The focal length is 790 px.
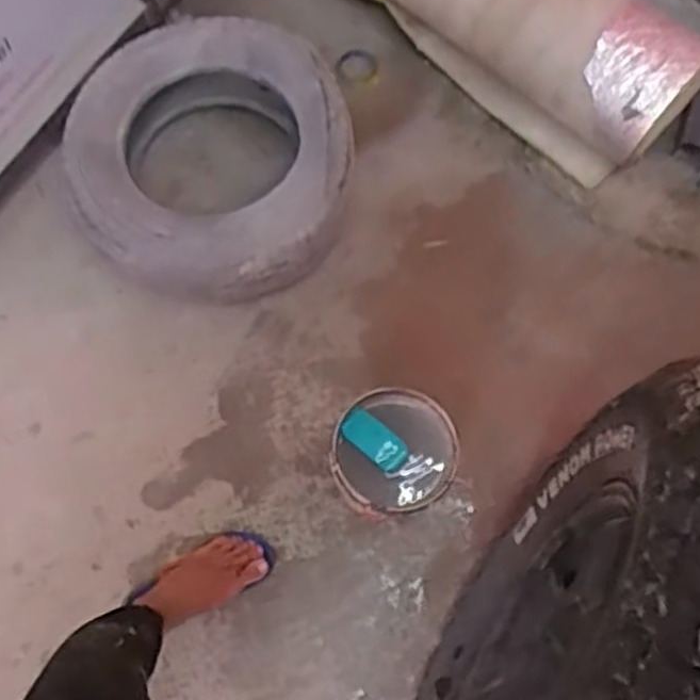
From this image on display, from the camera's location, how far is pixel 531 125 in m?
1.76

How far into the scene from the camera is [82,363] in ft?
5.00

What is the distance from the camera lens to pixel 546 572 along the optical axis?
3.828ft

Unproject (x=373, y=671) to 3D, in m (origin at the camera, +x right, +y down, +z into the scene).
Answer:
(0.039, 0.557, 1.358)

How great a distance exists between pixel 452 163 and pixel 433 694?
42.60 inches

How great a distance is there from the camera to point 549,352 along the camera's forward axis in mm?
1660

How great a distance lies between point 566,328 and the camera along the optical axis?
167.1 cm

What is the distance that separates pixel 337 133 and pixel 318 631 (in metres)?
0.93

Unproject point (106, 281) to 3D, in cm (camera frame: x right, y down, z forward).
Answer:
(-48.3, -13.5, 153.3)

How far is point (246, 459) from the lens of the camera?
4.908 feet

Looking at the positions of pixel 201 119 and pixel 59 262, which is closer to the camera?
pixel 59 262

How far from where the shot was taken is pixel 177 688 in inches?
52.99

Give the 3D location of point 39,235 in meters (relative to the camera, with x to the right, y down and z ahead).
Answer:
(-0.603, -0.221, 1.499)

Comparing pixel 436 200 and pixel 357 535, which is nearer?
pixel 357 535

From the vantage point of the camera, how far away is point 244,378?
1543 mm

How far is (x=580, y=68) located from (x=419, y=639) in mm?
1166

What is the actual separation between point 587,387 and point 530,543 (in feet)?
1.63

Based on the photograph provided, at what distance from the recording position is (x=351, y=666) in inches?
53.56

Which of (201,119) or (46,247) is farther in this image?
(201,119)

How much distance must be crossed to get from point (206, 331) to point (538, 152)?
82.7cm

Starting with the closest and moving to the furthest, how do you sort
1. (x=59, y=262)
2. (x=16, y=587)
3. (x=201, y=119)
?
(x=16, y=587)
(x=59, y=262)
(x=201, y=119)

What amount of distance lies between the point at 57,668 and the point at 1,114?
3.506ft

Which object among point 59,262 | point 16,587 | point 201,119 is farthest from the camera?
point 201,119
